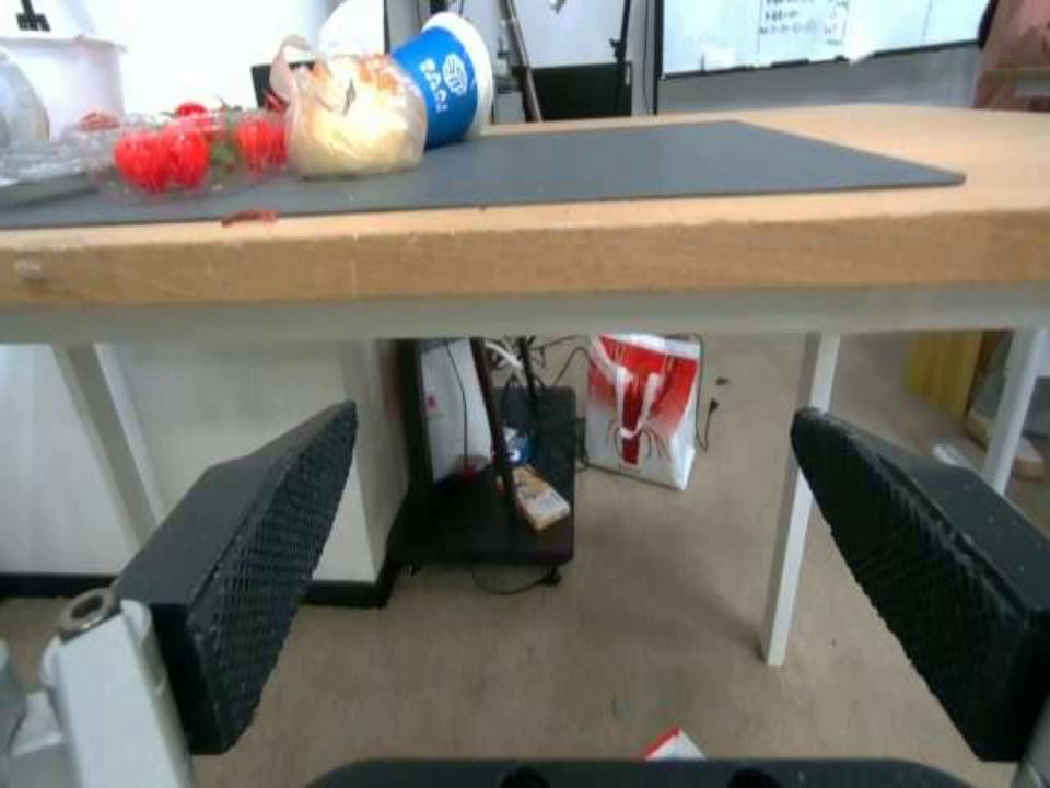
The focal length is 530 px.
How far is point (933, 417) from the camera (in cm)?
162.3
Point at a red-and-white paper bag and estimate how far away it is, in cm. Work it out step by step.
Pixel: (640, 421)
Edges: (586, 408), (697, 413)
Size in the image = sqrt((697 - 586)**2 + (413 - 408)**2) = 111 px
Actual size ~ 28.5 cm
Distance from the camera = focal length * actual size / size in the image = 530 * 28.5 / 111 = 136.1 cm
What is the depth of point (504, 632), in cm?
104.6
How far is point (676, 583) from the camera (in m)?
1.127
